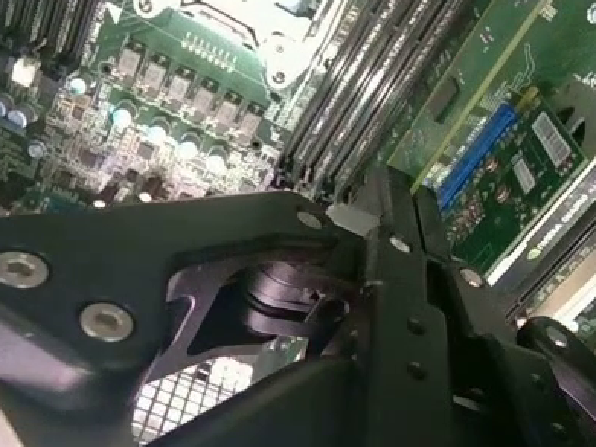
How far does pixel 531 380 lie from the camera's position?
9.3 cm

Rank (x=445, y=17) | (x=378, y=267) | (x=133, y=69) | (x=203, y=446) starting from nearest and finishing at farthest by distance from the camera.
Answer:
(x=203, y=446) < (x=378, y=267) < (x=445, y=17) < (x=133, y=69)

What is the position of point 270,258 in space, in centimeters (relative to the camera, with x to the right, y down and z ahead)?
(-0.5, 0.6, 11.3)

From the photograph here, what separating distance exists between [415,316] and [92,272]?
0.163 feet

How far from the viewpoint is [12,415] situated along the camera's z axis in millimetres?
71

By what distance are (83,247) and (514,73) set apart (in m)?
0.197

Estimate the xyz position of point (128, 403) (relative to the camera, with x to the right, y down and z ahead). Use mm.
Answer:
(-21, 22, 76)

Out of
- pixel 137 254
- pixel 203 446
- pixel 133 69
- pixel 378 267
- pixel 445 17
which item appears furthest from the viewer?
pixel 133 69

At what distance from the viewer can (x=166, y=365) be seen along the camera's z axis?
9.8 cm

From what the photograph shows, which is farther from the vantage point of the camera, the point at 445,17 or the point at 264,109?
the point at 264,109

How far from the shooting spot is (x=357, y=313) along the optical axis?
0.336 ft

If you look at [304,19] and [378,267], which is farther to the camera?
[304,19]

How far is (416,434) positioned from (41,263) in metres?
0.052

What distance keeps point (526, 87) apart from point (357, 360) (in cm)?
18.4

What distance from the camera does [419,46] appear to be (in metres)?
0.230

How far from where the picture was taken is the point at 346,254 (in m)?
0.128

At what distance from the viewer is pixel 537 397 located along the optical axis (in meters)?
0.088

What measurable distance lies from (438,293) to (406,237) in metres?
0.015

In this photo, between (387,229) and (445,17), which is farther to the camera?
(445,17)

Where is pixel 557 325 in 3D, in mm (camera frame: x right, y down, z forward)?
(55, 22, 124)

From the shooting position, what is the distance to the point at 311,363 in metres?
0.088

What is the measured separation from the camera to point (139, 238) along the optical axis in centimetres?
9.2

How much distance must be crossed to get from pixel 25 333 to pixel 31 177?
0.233 m
